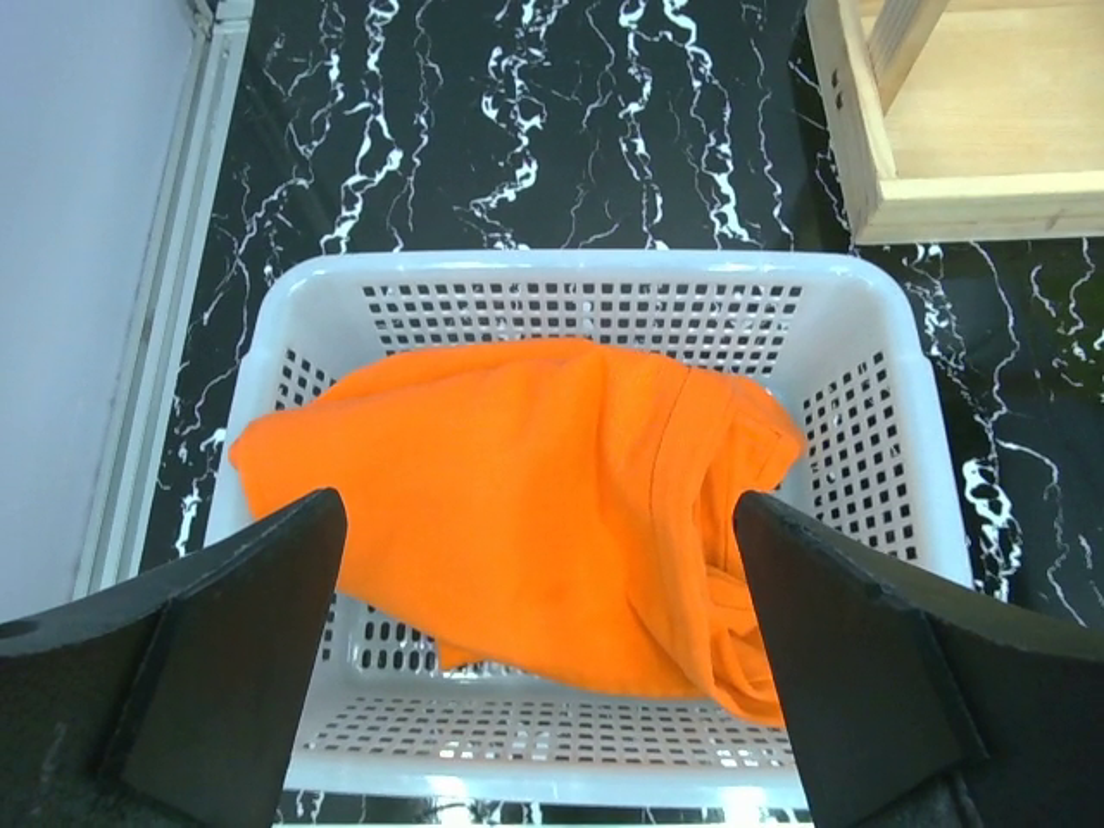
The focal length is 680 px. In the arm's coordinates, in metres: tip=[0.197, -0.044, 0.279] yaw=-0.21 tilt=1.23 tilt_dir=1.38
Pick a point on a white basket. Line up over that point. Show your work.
White basket: at (818, 326)
Spot straight below the gripper: (566, 599)
Error right in the image ≈ 0.139 m
Error up in the image ≈ 0.148 m
Image right, in the arm's axes = (cos(yaw), sin(yaw)) = (cos(-0.21), sin(-0.21)) = (0.978, -0.208)
Image up, in the arm's axes = (-sin(yaw), cos(yaw)) = (0.208, 0.978)
Move = error right · image right + error up · image up = 0.139 · (0.978, -0.208) + 0.148 · (0.208, 0.978) = (0.167, 0.116) m
Target = tip + move = (0.197, -0.044) + (0.167, 0.116) = (0.364, 0.072) m
Distance to move = √(0.167² + 0.116²) = 0.203 m
Already lined up (within 0.02 m)? 0.203 ≥ 0.02, so no
